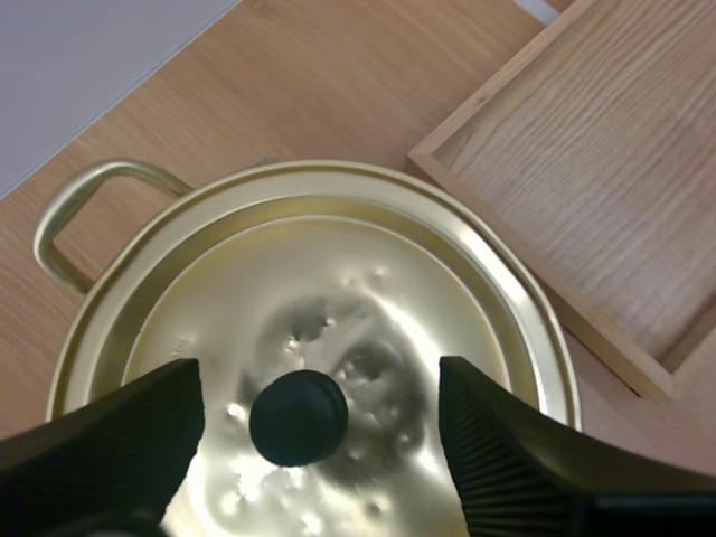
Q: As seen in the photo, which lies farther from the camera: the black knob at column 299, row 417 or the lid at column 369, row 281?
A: The lid
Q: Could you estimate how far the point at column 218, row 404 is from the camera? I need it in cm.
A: Roughly 14.2 centimetres
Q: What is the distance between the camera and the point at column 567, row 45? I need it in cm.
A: Roughly 23.6 centimetres
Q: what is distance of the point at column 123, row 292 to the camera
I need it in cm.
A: Roughly 14.8 centimetres
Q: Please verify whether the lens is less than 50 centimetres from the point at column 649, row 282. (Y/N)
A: Y
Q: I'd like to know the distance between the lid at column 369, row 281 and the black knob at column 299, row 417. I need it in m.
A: Roughly 0.054 metres
